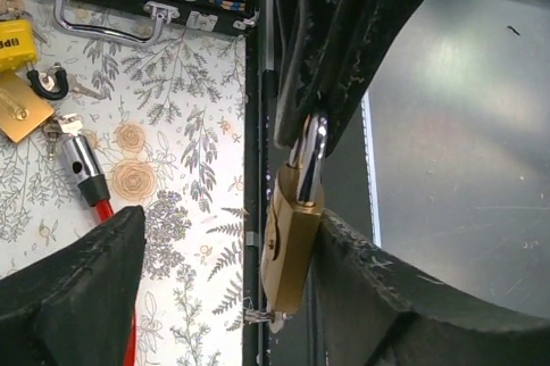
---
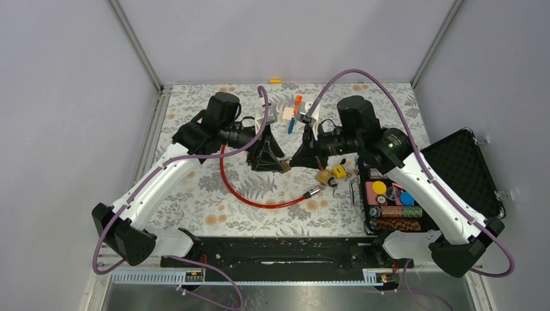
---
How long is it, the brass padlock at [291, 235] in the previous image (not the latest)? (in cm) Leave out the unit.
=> 5.4
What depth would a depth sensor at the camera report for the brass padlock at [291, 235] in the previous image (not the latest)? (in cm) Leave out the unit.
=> 12.4
